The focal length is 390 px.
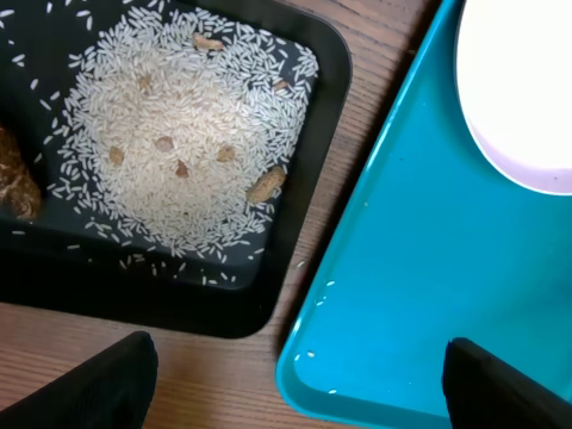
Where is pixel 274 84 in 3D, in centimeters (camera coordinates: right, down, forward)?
(-0.6, -7.5, 22.4)

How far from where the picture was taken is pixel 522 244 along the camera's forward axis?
0.282 metres

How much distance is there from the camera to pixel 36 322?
267 mm

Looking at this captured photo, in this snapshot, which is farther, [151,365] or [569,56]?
[569,56]

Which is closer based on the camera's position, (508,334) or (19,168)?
(19,168)

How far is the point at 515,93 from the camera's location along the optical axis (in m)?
0.237

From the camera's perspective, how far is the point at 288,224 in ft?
0.783

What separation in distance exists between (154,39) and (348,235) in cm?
16.5

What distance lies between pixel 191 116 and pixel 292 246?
0.309 feet

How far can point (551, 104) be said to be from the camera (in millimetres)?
243

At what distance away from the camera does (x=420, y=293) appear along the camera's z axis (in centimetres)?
28.8

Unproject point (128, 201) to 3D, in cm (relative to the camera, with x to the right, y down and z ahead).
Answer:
(-9.6, -0.8, 23.8)

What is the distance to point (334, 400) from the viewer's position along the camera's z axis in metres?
0.310

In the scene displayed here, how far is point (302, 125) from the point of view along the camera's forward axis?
0.234m

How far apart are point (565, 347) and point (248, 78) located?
0.344m

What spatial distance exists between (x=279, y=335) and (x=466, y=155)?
0.185 meters

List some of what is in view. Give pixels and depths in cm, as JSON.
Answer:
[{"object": "tray", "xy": [457, 311], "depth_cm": 29.7}]
